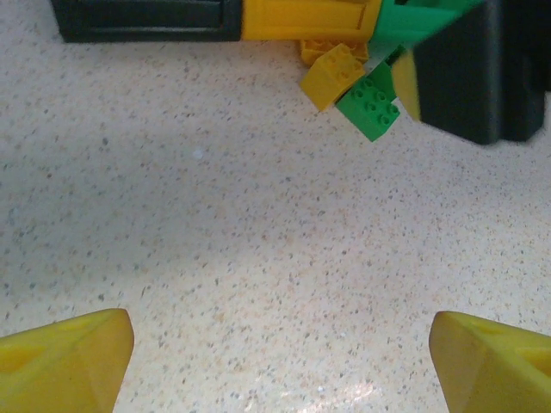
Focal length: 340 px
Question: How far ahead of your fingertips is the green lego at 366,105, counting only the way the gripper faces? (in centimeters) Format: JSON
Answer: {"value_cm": 22.9}

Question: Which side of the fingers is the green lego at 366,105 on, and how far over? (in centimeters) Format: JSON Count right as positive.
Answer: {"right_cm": 7.3}

